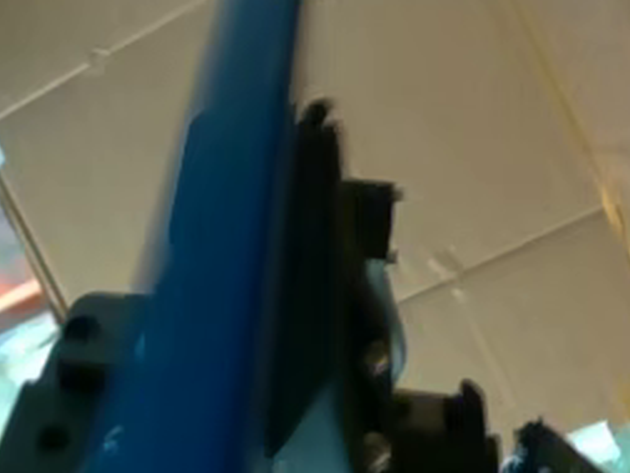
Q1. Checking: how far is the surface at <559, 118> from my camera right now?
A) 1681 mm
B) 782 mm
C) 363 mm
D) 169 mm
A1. B

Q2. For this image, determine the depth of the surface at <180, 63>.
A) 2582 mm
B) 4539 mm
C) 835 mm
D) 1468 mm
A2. C

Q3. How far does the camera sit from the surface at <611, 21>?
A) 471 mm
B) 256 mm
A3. A

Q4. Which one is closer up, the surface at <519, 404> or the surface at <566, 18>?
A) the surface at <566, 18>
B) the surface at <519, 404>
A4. A

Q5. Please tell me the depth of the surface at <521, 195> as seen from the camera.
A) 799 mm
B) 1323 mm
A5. A

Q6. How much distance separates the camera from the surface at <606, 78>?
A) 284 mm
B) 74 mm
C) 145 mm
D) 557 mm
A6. D

